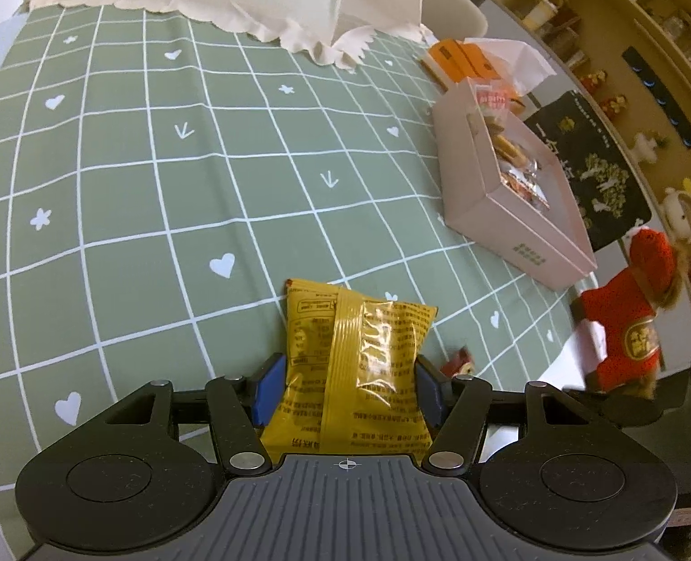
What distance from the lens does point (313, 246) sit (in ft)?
0.671

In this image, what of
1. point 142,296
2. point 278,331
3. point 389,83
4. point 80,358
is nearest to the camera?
point 80,358

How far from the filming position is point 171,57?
0.204 metres

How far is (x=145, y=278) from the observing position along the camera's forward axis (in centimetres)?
14.4

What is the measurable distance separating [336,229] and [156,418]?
6.64 inches

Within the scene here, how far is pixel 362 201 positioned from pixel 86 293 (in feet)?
0.619

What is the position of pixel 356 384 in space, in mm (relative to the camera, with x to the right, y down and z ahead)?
(5, 43, 135)

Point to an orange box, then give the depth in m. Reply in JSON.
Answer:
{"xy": [457, 60], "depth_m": 0.401}

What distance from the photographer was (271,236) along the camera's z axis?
7.54 inches

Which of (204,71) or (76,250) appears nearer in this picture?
(76,250)

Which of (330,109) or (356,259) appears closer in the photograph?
(356,259)

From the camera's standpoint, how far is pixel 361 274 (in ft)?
0.702

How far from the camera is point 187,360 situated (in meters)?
0.140

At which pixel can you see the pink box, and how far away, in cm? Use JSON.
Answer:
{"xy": [503, 200], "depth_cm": 24.9}

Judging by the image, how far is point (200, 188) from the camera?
0.585 feet

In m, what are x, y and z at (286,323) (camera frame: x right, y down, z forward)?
(-0.031, 0.022, 0.175)

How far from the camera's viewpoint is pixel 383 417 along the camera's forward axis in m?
0.130

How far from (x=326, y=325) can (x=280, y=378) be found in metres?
0.033

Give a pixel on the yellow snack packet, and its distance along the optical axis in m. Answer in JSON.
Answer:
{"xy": [354, 362], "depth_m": 0.139}

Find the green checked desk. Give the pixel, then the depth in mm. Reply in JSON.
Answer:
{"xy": [164, 186], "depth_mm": 166}

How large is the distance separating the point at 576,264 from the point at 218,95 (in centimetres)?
38.1
